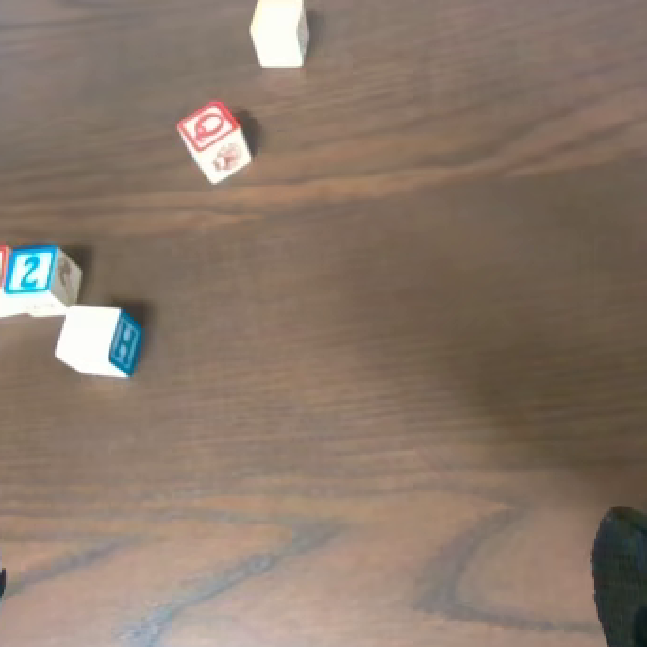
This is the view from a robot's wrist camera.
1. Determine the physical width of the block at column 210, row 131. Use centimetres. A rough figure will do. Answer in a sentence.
The real width of the block at column 210, row 131 is roughly 3 cm.
